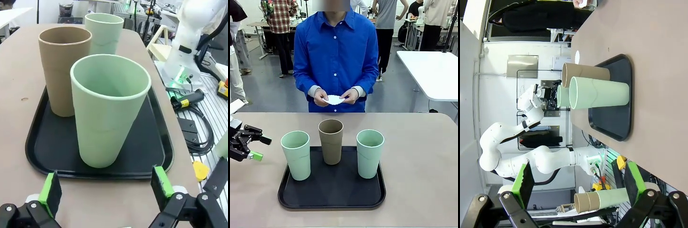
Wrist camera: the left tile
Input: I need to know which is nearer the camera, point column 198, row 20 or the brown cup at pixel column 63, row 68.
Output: The brown cup at pixel column 63, row 68 is nearer the lens.
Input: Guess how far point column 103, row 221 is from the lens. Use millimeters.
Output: Roughly 214 millimeters from the viewpoint.
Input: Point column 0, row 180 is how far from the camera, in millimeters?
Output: 221 millimeters from the camera.
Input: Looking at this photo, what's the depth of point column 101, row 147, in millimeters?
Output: About 218 millimeters.
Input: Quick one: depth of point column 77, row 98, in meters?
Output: I'd estimate 0.170 meters.
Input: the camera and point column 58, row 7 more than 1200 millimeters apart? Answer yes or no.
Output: Yes
